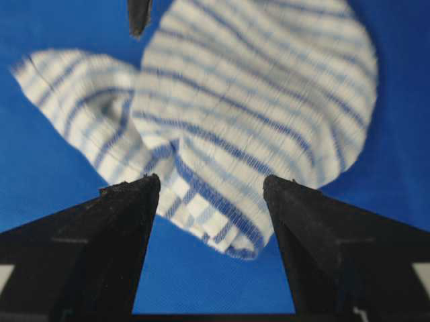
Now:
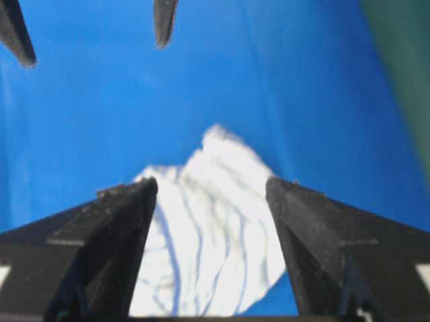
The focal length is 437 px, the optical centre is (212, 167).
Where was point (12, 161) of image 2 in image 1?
out of view
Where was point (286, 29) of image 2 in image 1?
out of view
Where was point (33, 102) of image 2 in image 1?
out of view
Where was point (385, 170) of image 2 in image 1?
out of view
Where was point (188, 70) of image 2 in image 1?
out of view
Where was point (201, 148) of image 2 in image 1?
out of view
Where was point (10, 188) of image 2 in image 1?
out of view
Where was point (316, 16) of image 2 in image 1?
out of view
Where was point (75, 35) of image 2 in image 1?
out of view
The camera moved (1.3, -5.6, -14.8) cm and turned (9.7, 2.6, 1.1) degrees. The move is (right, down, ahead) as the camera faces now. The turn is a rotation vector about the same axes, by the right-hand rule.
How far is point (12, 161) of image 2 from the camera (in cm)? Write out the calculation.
In image 1: out of view, so can't triangulate
Estimated depth ≈ 43.5 cm
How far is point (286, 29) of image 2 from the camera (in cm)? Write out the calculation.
In image 1: out of view, so can't triangulate
Estimated depth ≈ 52.8 cm
